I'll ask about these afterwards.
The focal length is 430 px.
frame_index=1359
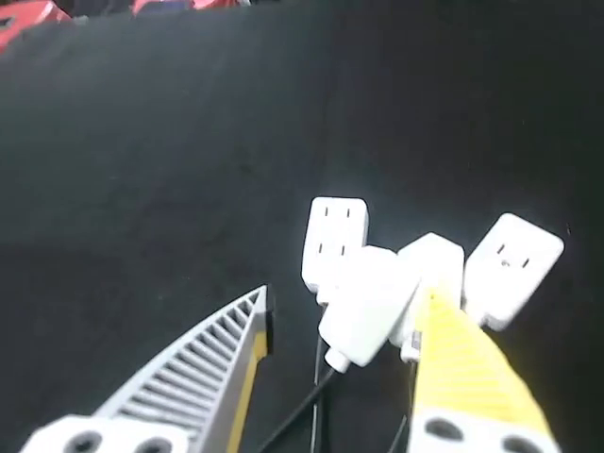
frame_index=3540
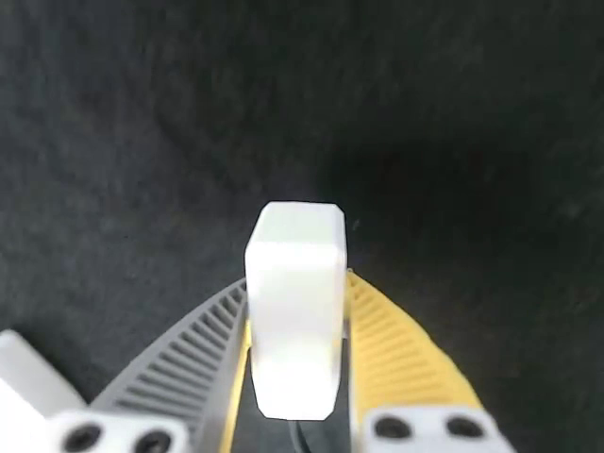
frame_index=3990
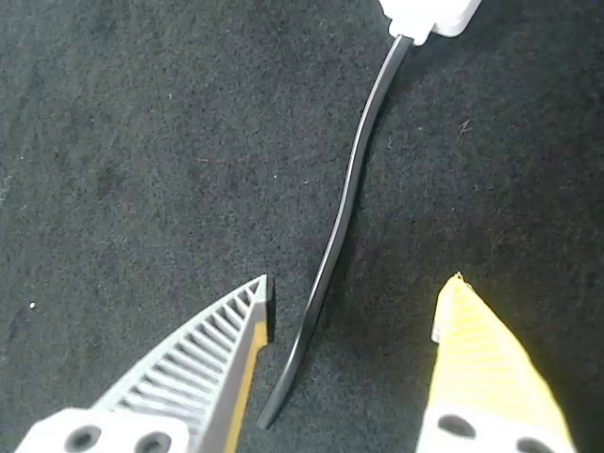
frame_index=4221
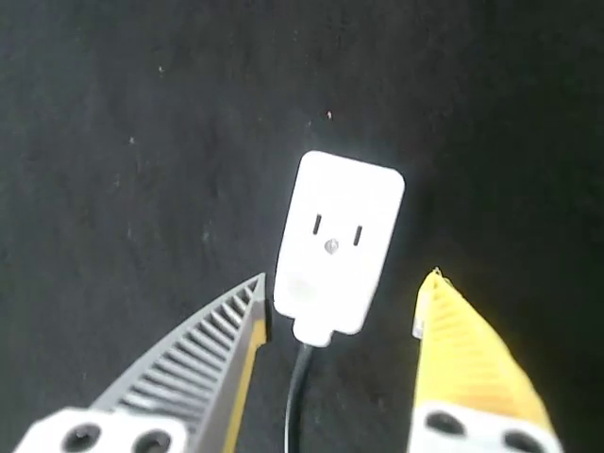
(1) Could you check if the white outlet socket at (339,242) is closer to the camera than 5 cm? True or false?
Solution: false
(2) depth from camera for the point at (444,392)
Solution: It's roughly 8.4 cm from the lens.
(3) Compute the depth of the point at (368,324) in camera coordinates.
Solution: About 14.5 cm.
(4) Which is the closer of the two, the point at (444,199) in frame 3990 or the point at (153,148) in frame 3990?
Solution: Should be the point at (444,199) in frame 3990.
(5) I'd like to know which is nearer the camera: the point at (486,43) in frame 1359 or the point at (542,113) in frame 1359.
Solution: the point at (542,113) in frame 1359
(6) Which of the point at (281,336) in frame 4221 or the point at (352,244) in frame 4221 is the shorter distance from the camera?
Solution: Looks like the point at (352,244) in frame 4221.
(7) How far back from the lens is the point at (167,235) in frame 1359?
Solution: It's roughly 27.7 cm from the lens.
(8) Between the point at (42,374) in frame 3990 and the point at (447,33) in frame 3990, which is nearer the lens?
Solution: That's the point at (447,33) in frame 3990.
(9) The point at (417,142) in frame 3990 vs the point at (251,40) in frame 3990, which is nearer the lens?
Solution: That would be the point at (417,142) in frame 3990.
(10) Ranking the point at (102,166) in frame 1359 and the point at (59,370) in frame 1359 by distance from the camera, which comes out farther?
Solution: I think the point at (102,166) in frame 1359.
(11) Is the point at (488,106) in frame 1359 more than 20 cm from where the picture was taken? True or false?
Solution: true
